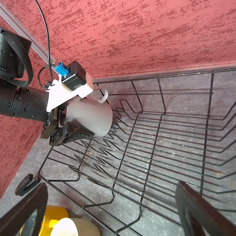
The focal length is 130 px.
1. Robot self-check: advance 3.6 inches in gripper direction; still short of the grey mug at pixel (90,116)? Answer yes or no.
yes
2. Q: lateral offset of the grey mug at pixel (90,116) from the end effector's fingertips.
left 1.7 inches
